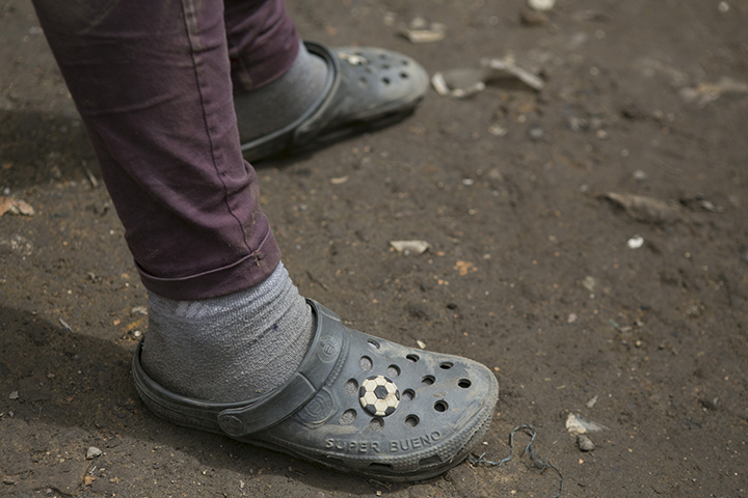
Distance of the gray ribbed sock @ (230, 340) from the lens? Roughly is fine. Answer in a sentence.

Looking through the camera, the gray ribbed sock @ (230, 340) is about 52 cm away.

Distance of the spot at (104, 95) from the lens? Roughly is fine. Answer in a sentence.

Looking through the camera, the spot at (104, 95) is about 43 cm away.

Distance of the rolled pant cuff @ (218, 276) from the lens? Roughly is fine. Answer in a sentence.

Looking through the camera, the rolled pant cuff @ (218, 276) is about 49 cm away.

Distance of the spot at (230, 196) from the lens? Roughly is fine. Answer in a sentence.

Looking through the camera, the spot at (230, 196) is about 48 cm away.

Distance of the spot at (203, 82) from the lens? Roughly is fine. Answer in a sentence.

Looking through the camera, the spot at (203, 82) is about 45 cm away.

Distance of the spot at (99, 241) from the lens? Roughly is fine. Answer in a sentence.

Looking through the camera, the spot at (99, 241) is about 70 cm away.

